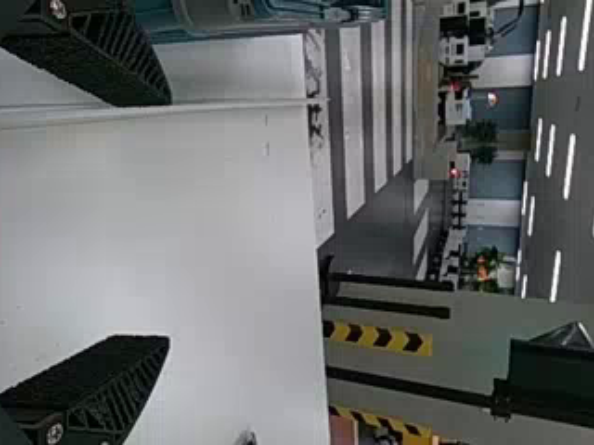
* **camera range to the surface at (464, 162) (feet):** 39
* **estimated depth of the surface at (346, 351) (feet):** 9
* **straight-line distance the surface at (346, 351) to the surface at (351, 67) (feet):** 7
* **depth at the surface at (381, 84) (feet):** 14
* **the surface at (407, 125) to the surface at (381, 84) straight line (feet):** 5
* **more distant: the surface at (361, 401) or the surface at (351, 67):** surface at (351, 67)
